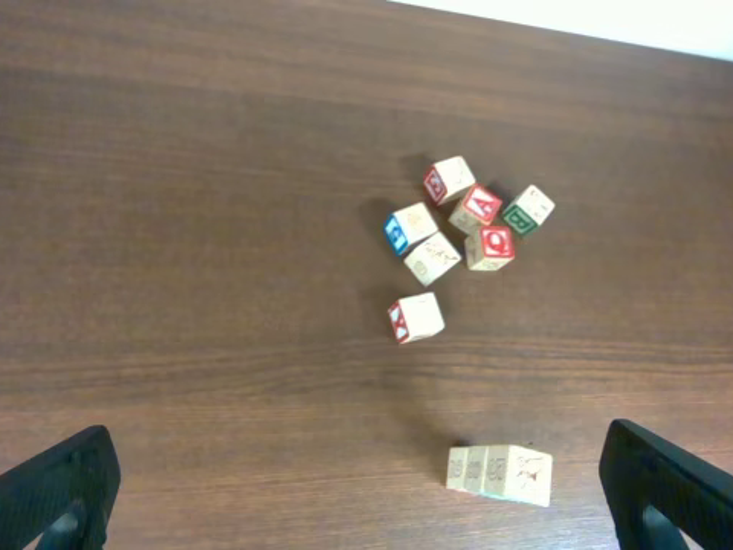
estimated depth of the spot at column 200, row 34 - 18 in
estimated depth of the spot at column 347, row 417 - 15 in
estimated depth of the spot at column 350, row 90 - 19 in
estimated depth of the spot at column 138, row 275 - 15 in
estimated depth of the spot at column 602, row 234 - 20 in
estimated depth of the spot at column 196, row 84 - 18 in
